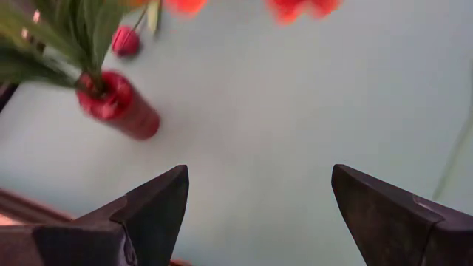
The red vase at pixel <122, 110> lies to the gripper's left.
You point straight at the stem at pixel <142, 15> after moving 6 in to the left and 4 in up.
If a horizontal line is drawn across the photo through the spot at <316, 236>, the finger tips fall above it.
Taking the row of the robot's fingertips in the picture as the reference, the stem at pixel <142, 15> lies above it.
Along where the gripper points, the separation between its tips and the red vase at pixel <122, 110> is 5 in.
